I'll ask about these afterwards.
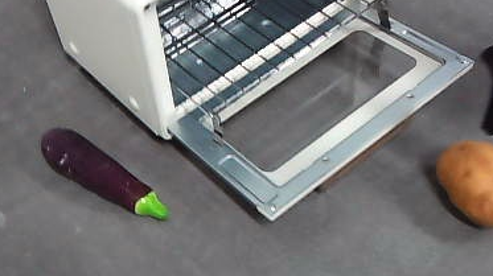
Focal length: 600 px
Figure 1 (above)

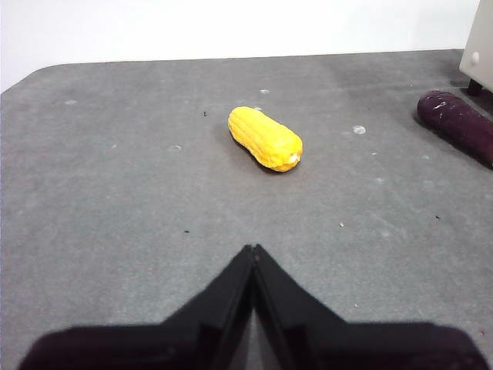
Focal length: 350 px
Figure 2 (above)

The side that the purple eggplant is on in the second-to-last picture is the left.
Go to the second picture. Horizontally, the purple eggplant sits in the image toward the right.
